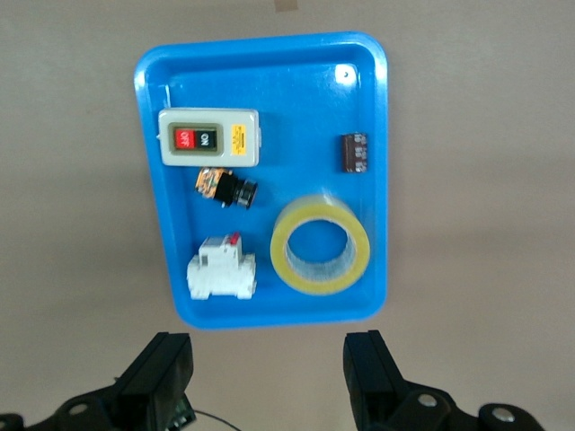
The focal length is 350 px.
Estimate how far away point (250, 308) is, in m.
0.451
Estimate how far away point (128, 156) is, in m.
0.411
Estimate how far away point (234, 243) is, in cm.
41.5
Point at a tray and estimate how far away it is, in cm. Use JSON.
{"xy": [269, 84], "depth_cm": 38.9}
